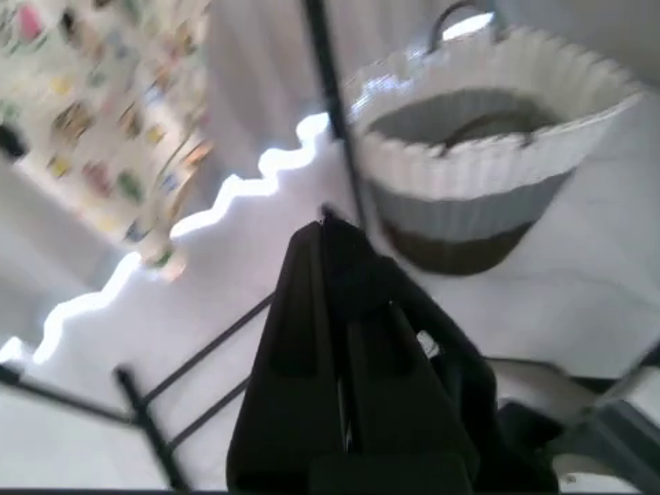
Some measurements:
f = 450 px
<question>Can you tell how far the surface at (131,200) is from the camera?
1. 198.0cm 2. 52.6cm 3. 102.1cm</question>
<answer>2</answer>
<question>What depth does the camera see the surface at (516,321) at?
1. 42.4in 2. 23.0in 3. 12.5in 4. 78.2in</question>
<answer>1</answer>
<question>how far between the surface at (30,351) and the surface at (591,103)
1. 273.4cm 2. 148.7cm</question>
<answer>2</answer>
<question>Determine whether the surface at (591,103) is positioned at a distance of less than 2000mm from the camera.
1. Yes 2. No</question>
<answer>1</answer>
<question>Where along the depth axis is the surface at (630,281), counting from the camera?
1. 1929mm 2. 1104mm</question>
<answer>2</answer>
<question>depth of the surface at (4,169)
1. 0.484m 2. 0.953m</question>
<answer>2</answer>
